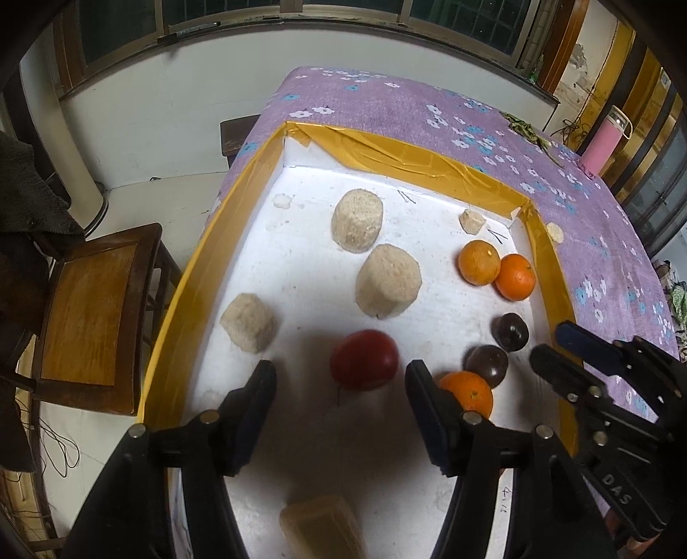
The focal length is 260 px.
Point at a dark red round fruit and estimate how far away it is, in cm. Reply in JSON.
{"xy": [487, 361], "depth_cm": 12.7}
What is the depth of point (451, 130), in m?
0.308
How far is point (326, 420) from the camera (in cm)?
11.9
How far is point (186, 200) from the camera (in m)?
1.182
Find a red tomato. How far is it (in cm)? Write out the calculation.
Location: (363, 361)
Opposite edges: (330, 372), (398, 349)
Apparent span = √((398 − 330)² + (372 − 349)²) = 72 px
Real span ≈ 3.2 cm
Distance = focal length × real span ÷ apparent span = 260 × 3.2 ÷ 72 = 11.6 cm
